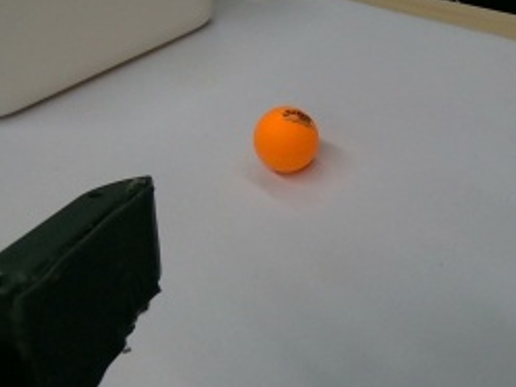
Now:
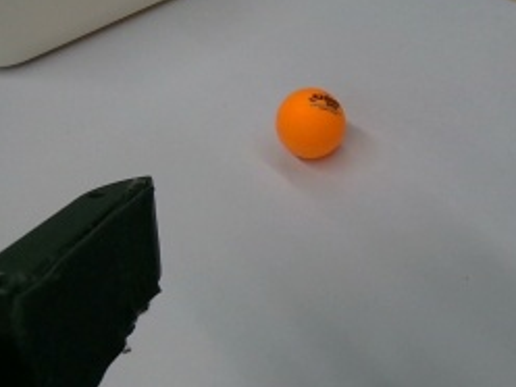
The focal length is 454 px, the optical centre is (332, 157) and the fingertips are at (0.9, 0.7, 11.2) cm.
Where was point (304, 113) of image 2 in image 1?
[279, 127]
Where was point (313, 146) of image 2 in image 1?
[288, 158]
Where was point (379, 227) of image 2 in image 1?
[356, 228]
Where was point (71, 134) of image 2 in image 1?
[60, 170]
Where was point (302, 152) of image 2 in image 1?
[279, 166]
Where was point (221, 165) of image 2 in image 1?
[203, 185]
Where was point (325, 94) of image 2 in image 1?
[298, 110]
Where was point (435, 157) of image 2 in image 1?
[406, 164]
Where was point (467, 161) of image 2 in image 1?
[436, 166]
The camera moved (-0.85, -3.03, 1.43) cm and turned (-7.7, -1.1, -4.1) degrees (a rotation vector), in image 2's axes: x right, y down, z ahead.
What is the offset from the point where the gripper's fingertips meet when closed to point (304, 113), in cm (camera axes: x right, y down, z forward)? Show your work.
In image 1: (279, 127)
Lens distortion: small
Without the rotation = (279, 127) rotated by (7.7, 1.1, 4.1) degrees = (291, 61)
Shift in y = 61 - 113 = -52 px
Pixels from centre = 61 - 157 = -96 px
Depth = (focal length * move down - pixels from centre * move ahead) / shift = (454 * (-3.03) - (-96) * 1.43) / (-52) = (-1375.62 - (-137.28)) / (-52) = -1238.34 / (-52) = 23.8 cm
Right of the camera = (x - centre x) * depth / focal length = (304 - 332) * 23.8 / 454 = -1.5 cm
Down from the camera = (y - centre y) * depth / focal length = (113 - 157) * 23.8 / 454 = -2.3 cm
From the fingertips = (right, down, depth) - fingertips = (-1.5, -2.3, 23.8) - (0.9, 0.7, 11.2) = (-2.4, -3.0, 12.6) cm
Between the fingers? no
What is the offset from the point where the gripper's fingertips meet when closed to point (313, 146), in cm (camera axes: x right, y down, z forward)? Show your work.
In image 1: (288, 158)
Lens distortion: small
Without the rotation = (288, 158) rotated by (7.7, 1.1, 4.1) degrees = (299, 94)
Shift in y = 94 - 146 = -52 px
Pixels from centre = 94 - 157 = -63 px
Depth = (focal length * move down - pixels from centre * move ahead) / shift = (454 * (-3.03) - (-63) * 1.43) / (-52) = (-1375.62 - (-90.09)) / (-52) = -1285.53 / (-52) = 24.7 cm
Right of the camera = (x - centre x) * depth / focal length = (313 - 332) * 24.7 / 454 = -1.0 cm
Down from the camera = (y - centre y) * depth / focal length = (146 - 157) * 24.7 / 454 = -0.6 cm
From the fingertips = (right, down, depth) - fingertips = (-1.0, -0.6, 24.7) - (0.9, 0.7, 11.2) = (-1.9, -1.3, 13.5) cm
Between the fingers? no
